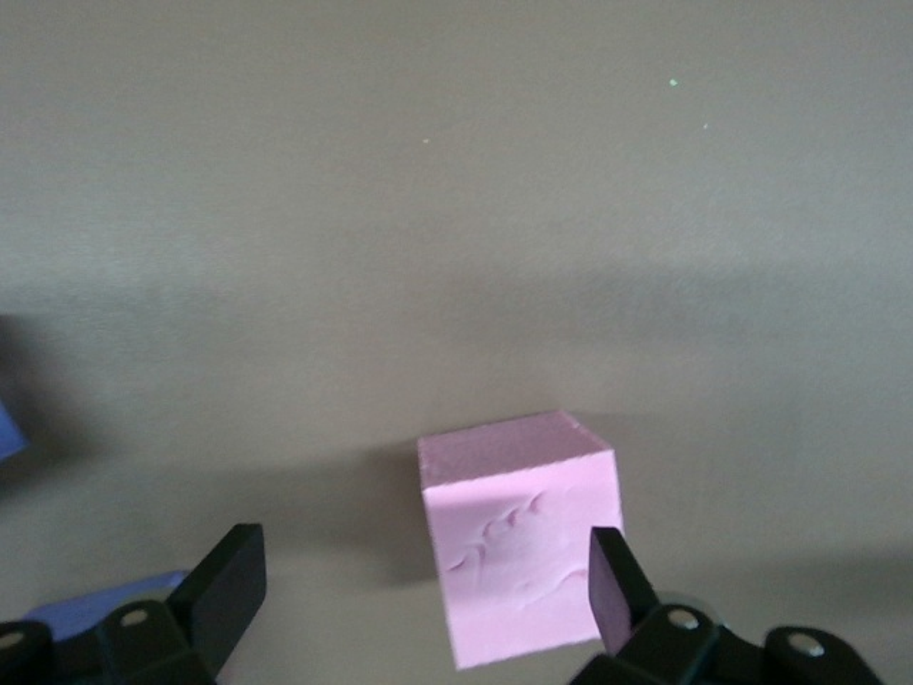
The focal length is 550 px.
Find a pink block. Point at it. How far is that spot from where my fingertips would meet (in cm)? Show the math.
Where the fingertips would meet: at (426, 557), depth ~ 16.4 cm
Pink block: at (518, 491), depth ~ 17.1 cm
Ahead = object depth - fingertip depth = 17.1 - 16.4 = 0.7 cm
Right of the fingertips ~ 2.8 cm
Down from the fingertips ~ -1.8 cm
Straight-line distance = sqrt(ahead**2 + right**2 + down**2) = sqrt(0.7**2 + 2.8**2 + (-1.8)**2) = 3.4 cm
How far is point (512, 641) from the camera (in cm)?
17.6
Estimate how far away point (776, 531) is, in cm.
24.7
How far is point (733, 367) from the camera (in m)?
0.235
